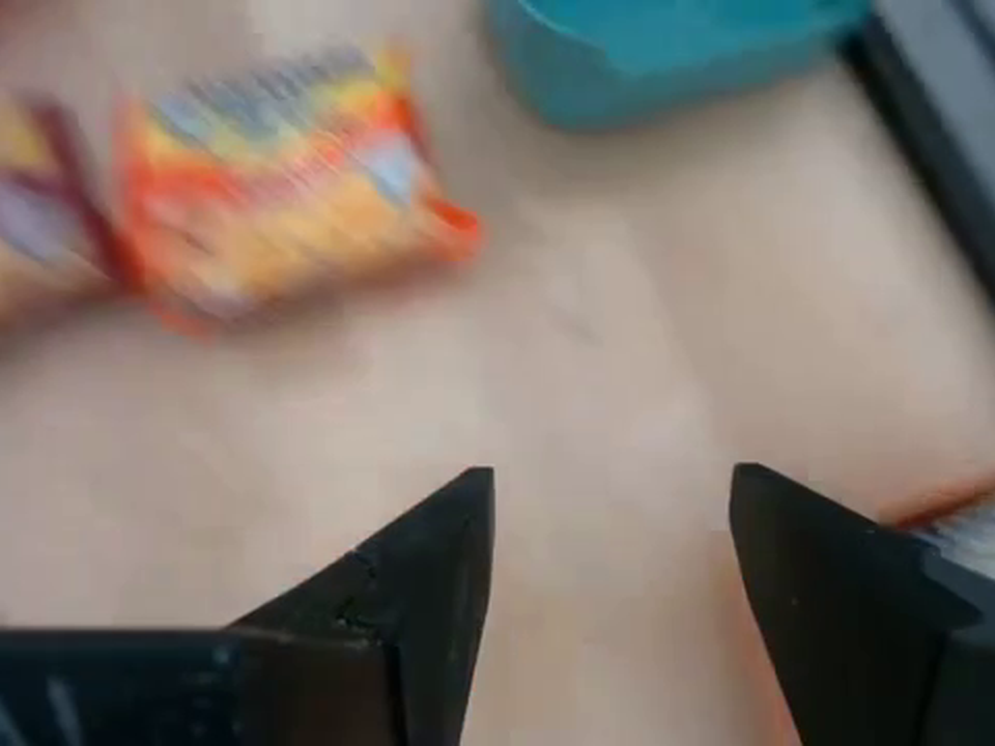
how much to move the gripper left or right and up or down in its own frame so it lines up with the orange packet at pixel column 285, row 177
Go 4.9 inches left and 1.4 inches up.
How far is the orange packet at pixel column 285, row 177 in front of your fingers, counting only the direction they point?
8.2 inches.
